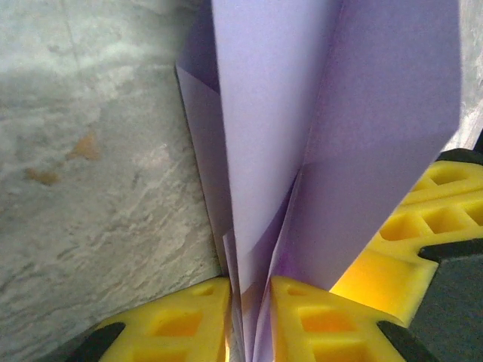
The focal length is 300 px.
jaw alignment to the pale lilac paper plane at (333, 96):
Right: 0.02 m / up: 0.06 m
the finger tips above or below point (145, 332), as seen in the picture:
Above
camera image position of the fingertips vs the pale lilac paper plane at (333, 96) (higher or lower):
Lower
